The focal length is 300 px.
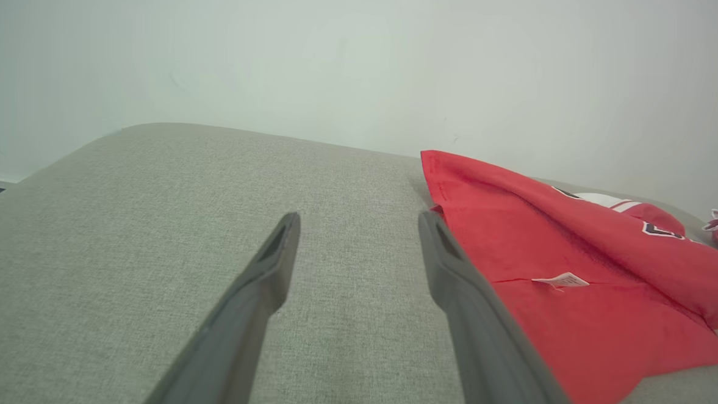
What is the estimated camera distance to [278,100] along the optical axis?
60.7 cm

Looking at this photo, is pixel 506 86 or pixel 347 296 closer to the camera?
pixel 347 296

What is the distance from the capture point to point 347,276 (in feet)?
0.767

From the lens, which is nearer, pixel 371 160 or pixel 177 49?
pixel 371 160

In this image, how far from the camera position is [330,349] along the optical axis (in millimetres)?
187

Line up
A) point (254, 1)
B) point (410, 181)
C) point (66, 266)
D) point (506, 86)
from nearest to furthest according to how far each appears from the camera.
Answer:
1. point (66, 266)
2. point (410, 181)
3. point (254, 1)
4. point (506, 86)

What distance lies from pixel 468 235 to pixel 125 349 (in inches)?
10.51

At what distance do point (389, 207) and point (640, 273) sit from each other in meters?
0.247

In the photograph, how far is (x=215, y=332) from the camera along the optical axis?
6.2 cm

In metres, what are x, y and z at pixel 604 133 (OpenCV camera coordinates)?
(0.564, -0.157, 0.663)

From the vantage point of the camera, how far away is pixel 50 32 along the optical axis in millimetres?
518

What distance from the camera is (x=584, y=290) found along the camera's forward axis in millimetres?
253

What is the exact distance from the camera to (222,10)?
526 mm

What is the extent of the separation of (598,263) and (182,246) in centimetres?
37.9

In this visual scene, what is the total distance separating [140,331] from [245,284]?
6.21 inches

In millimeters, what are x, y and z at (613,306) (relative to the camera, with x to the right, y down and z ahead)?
(224, 91, 246)

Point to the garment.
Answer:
(576, 272)

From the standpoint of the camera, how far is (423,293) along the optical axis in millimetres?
233
